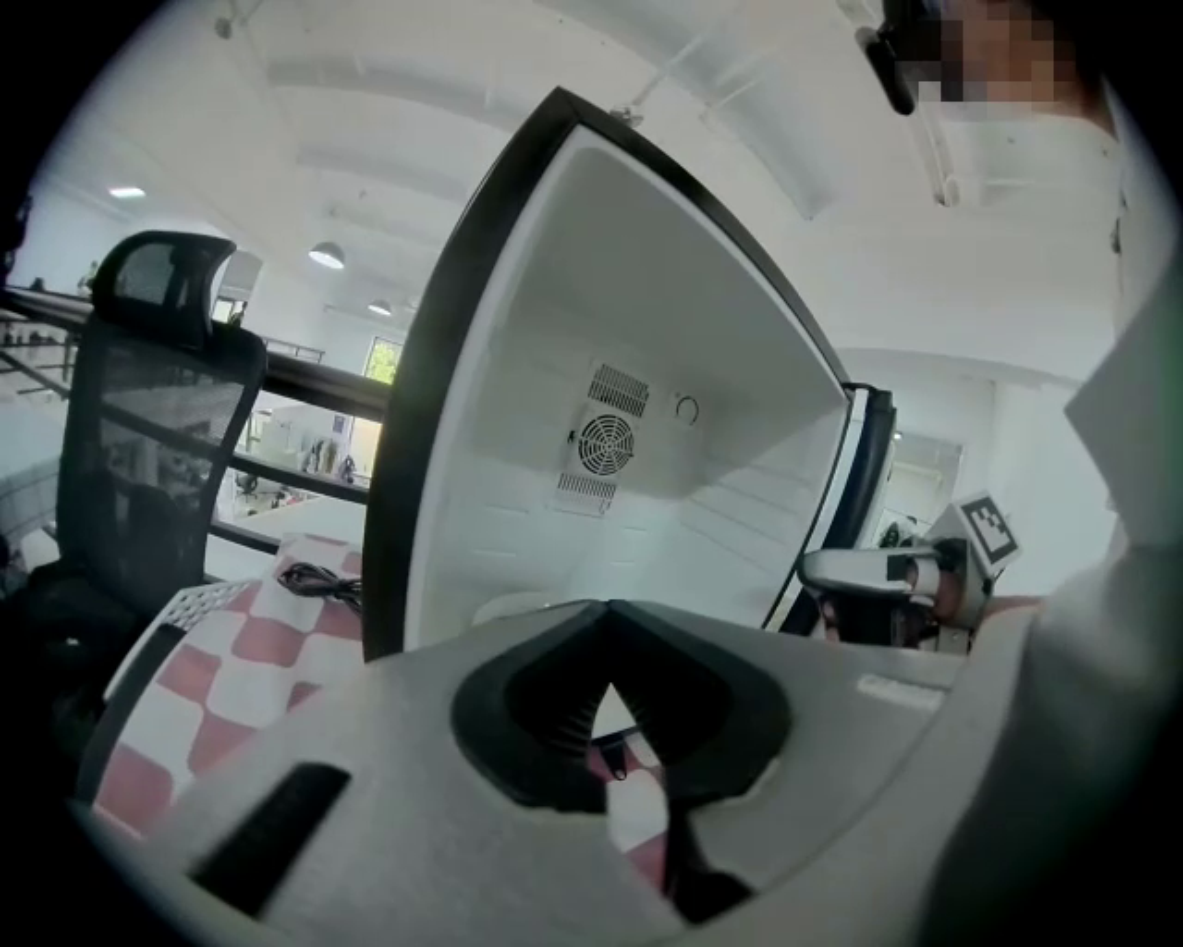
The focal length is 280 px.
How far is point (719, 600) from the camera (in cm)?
37.6
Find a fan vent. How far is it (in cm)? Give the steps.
Location: (605, 439)
Opposite edges: (606, 415), (606, 476)
Size in the image = 476 − 415 = 61 px
Actual size ≈ 8.7 cm
Distance from the camera = focal length × actual size / size in the image = 280 × 8.7 / 61 = 39.9 cm
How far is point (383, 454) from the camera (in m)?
0.095
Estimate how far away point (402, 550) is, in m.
0.106
